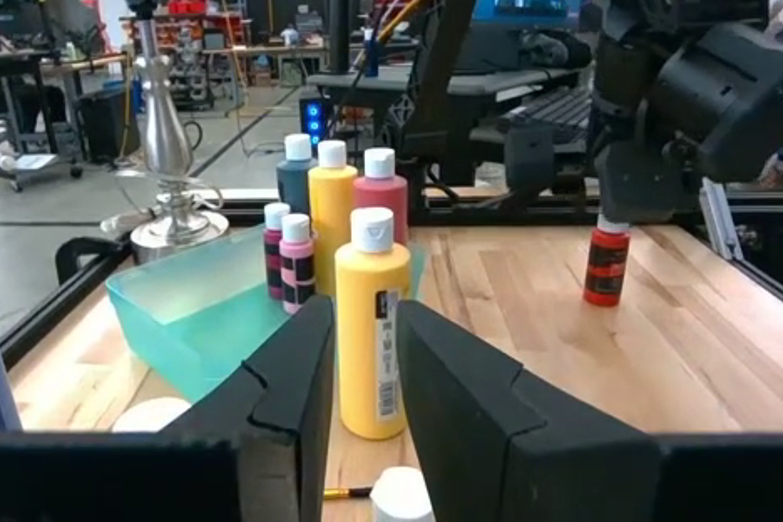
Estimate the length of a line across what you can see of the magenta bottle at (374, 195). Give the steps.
Real span ≈ 4.5 cm
Opposite edges: (355, 195), (407, 195)
Span in the image = 407 - 355 = 52 px
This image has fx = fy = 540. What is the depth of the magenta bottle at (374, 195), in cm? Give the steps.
Distance = focal length · real span / span in the image = 540 · 4.5 / 52 = 46.7 cm
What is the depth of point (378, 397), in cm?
37.1
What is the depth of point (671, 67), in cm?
34.1
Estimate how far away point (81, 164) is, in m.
3.813
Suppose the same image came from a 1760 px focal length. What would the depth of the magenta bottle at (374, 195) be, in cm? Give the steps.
Distance = focal length · real span / span in the image = 1760 · 4.5 / 52 = 152.3 cm
